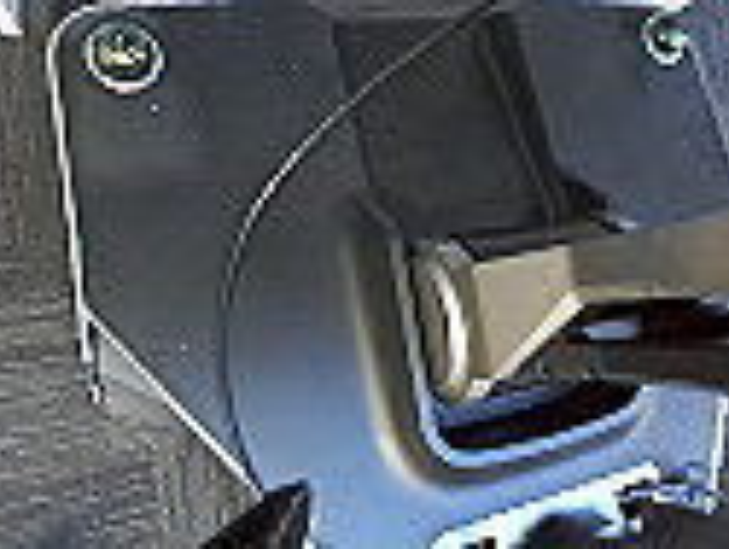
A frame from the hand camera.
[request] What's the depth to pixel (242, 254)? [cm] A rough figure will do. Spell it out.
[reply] Forty centimetres
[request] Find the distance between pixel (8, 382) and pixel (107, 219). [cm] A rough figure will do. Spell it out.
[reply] Thirty-four centimetres
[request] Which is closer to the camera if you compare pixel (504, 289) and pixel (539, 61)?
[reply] Pixel (504, 289)
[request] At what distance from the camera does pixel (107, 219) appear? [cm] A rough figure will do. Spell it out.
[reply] Thirty-eight centimetres
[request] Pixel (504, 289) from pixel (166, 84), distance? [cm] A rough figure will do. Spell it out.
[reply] Thirty-one centimetres
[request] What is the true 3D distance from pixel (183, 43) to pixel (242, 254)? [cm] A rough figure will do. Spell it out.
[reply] Eighteen centimetres
